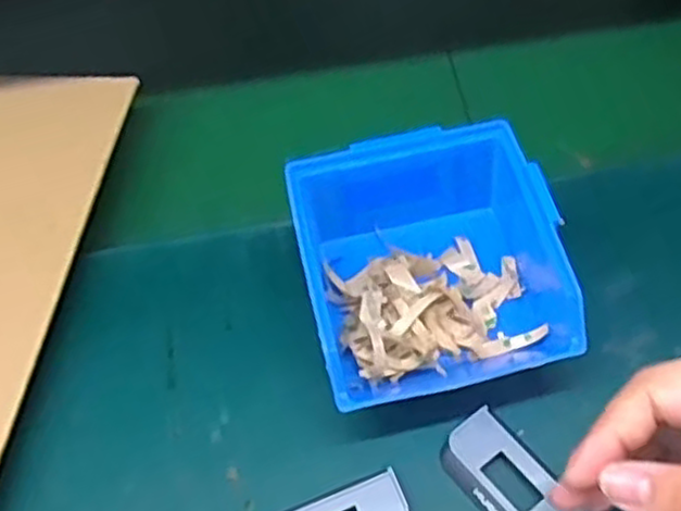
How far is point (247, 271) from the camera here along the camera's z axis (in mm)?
452

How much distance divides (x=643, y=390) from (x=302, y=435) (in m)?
0.189

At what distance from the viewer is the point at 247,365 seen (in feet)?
1.361

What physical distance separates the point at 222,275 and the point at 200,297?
0.060 feet

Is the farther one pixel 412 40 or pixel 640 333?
pixel 412 40

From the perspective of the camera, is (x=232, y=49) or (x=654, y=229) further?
(x=232, y=49)

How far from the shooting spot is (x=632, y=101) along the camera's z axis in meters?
0.534

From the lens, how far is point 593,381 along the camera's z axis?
15.29 inches

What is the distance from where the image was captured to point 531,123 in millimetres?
517

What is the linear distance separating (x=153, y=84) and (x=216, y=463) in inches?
22.95

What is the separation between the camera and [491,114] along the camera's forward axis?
20.74 inches

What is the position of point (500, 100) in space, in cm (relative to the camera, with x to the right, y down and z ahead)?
(10.9, -10.5, 53.0)

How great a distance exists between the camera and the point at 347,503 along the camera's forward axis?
0.359 meters

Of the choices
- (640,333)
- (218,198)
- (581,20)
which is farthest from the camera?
(581,20)

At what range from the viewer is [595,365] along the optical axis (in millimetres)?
394

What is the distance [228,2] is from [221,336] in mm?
518

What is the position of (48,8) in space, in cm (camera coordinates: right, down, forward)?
(-28.3, -24.1, 82.3)

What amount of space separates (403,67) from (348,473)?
0.995 ft

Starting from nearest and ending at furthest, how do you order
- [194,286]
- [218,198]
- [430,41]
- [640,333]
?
[640,333]
[194,286]
[218,198]
[430,41]

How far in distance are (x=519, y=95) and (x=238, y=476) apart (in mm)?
319

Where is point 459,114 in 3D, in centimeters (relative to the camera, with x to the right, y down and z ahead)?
(8.2, -9.5, 52.8)

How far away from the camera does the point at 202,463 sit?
0.386m

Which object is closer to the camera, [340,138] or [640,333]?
[640,333]
